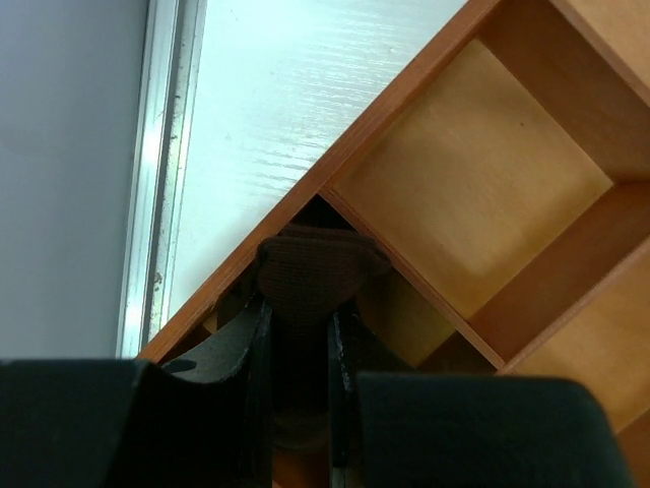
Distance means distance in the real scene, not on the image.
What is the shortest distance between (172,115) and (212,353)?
142mm

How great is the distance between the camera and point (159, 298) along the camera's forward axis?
0.20m

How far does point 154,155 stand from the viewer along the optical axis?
0.626 feet

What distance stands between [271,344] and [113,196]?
0.464 feet

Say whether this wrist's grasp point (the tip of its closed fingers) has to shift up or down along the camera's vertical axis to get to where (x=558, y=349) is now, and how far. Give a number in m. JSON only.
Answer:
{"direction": "down", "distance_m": 0.026}

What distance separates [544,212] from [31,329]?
0.21 metres

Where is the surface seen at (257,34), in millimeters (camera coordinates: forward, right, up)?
(159, -27, 85)

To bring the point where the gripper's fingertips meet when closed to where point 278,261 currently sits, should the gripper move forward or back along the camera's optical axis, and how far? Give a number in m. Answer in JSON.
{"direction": "back", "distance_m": 0.046}

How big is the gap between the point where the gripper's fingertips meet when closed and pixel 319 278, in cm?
4.6

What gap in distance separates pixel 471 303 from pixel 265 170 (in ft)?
0.34

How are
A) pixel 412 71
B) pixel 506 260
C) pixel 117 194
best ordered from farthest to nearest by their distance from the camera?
pixel 117 194, pixel 506 260, pixel 412 71

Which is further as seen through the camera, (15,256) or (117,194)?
(117,194)

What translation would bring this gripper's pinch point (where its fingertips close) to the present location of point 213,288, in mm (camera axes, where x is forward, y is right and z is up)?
(-24, -29, 5)

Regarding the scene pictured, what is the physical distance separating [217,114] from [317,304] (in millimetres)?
101

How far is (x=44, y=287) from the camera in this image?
15.6 centimetres

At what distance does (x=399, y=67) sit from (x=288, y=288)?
0.10 meters

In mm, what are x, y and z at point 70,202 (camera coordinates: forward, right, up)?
(162, -104, 18)

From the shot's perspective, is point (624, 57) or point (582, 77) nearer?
point (582, 77)

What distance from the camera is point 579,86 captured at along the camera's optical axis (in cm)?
12.9

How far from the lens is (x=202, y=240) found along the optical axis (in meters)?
0.17

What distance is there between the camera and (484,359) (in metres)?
0.14

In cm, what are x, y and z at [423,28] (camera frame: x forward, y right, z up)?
(15.3, 3.9, 8.5)

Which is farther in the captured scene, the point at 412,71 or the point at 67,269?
the point at 67,269

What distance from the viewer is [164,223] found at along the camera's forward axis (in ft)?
0.65

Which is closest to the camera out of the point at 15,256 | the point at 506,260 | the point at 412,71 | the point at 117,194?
the point at 412,71

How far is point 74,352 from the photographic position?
0.597 ft

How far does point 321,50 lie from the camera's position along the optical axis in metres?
0.16
